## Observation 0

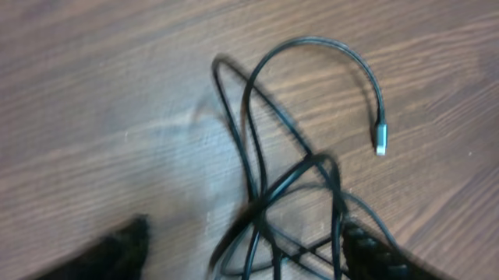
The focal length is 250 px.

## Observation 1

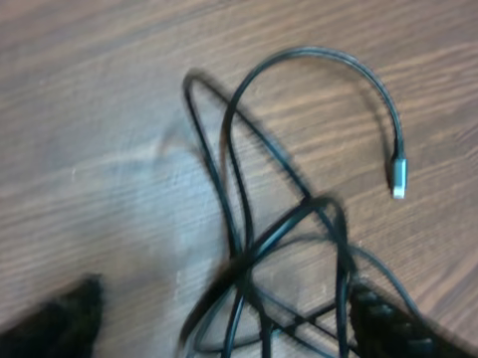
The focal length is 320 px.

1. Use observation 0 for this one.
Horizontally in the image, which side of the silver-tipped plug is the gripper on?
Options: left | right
left
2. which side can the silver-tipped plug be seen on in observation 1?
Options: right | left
right
